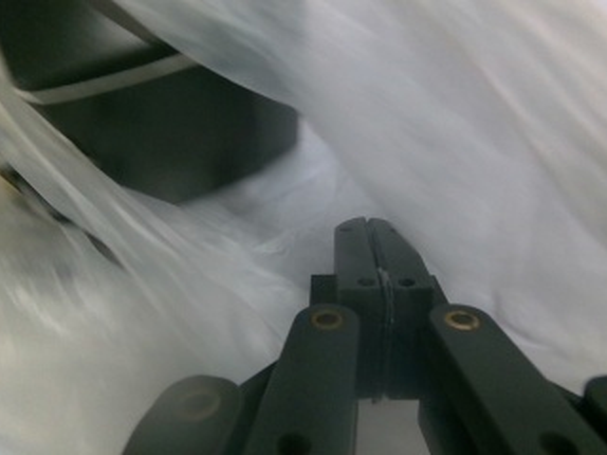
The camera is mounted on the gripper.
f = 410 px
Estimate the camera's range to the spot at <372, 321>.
Close to 8.3 cm.
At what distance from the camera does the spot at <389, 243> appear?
It's 10.4 cm away.
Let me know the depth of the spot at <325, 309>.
About 7.7 cm.
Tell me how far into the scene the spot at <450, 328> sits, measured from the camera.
Roughly 7.0 cm.
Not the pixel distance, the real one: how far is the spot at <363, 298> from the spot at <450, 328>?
About 1.9 cm apart.
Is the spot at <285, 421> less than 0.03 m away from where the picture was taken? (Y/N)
N
